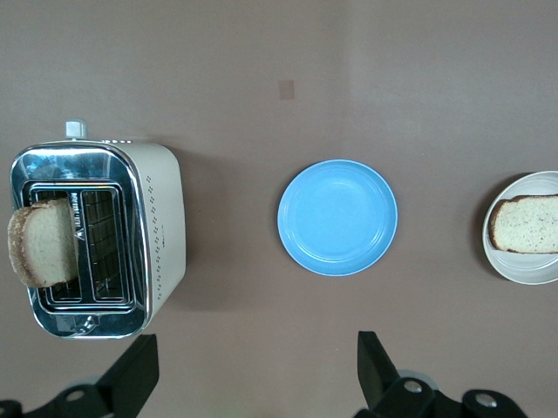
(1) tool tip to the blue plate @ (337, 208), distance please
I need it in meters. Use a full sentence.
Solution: Distance from the claw tips to the blue plate @ (337, 208) is estimated at 0.427 meters.
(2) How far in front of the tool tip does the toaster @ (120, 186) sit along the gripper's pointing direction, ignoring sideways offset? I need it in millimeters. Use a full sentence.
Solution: In the gripper's forward direction, the gap from the tips to the toaster @ (120, 186) measures 231 millimeters.
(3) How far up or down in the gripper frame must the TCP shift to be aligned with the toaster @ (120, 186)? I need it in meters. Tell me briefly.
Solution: It's 0.072 meters up in the gripper's frame.
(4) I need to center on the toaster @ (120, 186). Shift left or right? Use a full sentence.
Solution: Relative to the gripper, the toaster @ (120, 186) is on the left.
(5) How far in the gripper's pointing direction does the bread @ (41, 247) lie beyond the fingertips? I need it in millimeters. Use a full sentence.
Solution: The remaining forward travel before the fingers are even with the bread @ (41, 247) is 213 millimeters.
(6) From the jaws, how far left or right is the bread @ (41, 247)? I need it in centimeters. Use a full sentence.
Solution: I need to move sideways to line up with the bread @ (41, 247), and the move is 26.1 centimeters left.
